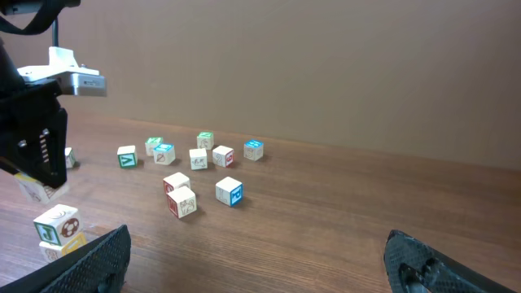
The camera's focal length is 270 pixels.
**Once the picture is given a quarter turn to the right, is the pale cube at (59, 224) positioned higher or lower than the blue-faced cube at (229, 186)?**
Higher

**Suppose a caption reads 'the pale cube at (59, 224) appears on the right side of the blue-faced cube at (229, 186)'. Is the caption in error?**
Yes

